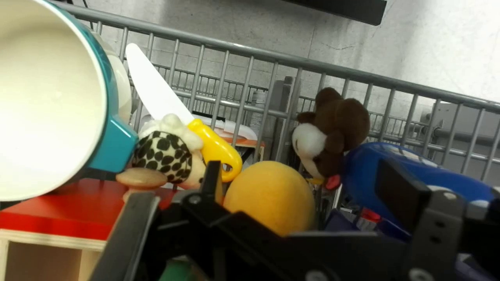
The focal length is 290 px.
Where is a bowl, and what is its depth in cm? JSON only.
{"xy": [47, 98], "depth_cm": 20.6}
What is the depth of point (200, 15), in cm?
92.4
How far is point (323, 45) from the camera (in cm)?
94.9
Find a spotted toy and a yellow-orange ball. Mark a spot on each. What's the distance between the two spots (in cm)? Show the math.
Spotted toy: pixel (162, 155), depth ≈ 20.7 cm
Yellow-orange ball: pixel (269, 195), depth ≈ 19.5 cm
Difference across the image ≈ 8.1 cm
Depth difference = 20.7 - 19.5 = 1.2 cm
Total distance = √(difference across the image² + depth difference²) = √(8.1² + 1.2²) = 8.2 cm
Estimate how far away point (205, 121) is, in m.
0.649
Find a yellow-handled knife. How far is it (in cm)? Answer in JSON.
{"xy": [215, 144], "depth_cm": 22.3}
